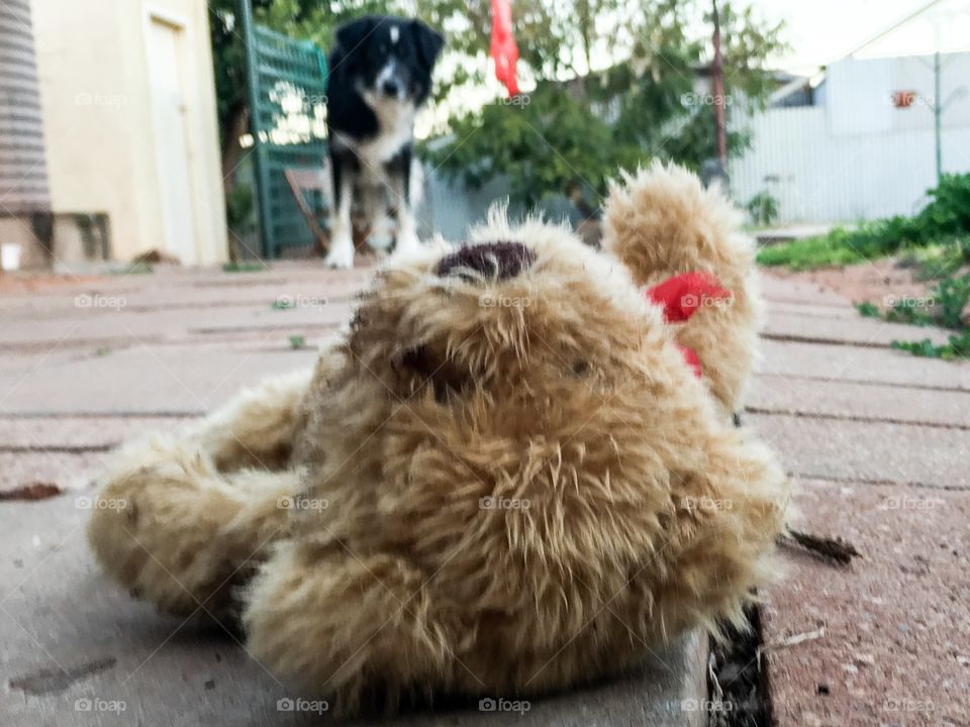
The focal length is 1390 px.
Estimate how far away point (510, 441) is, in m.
0.729
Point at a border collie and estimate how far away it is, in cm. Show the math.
Location: (377, 128)
Edges: (351, 266), (387, 15)
Size in the image = √((387 − 351)² + (266 − 15)²) = 254 px
True size ≈ 68.0 cm
Distance = focal length × true size ÷ size in the image = 1390 × 68.0 ÷ 254 = 372.1 cm
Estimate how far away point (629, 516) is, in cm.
72.8
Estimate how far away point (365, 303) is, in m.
0.750
